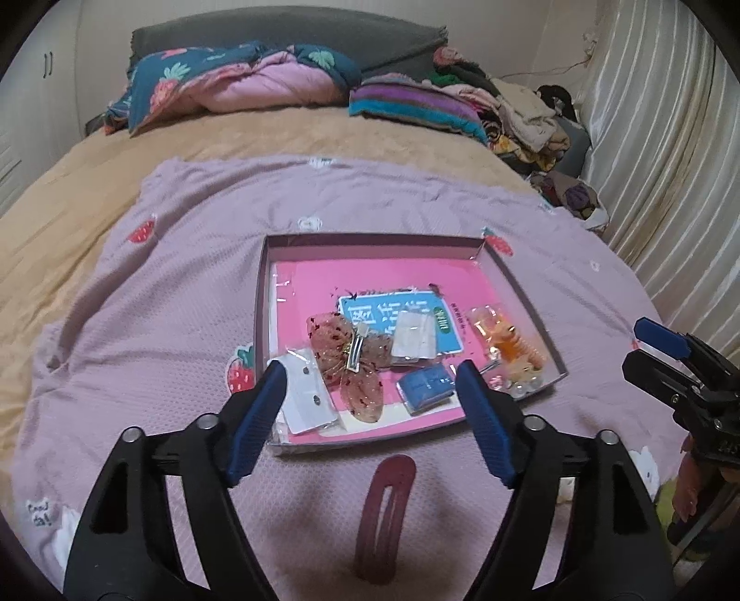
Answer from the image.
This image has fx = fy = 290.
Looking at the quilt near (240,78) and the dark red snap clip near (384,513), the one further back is the quilt.
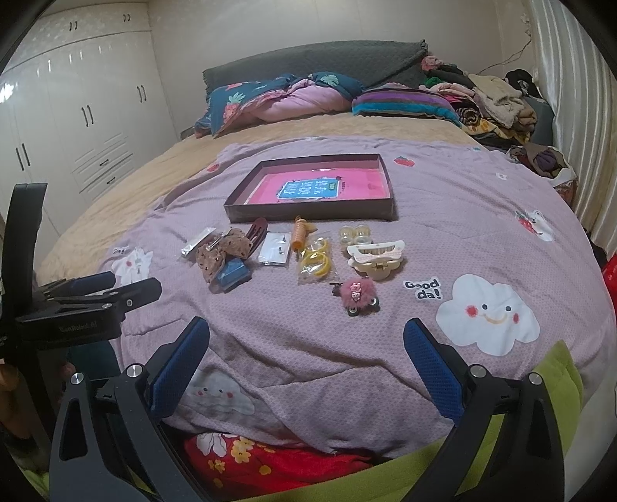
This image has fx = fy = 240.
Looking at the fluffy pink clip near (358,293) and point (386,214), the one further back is point (386,214).
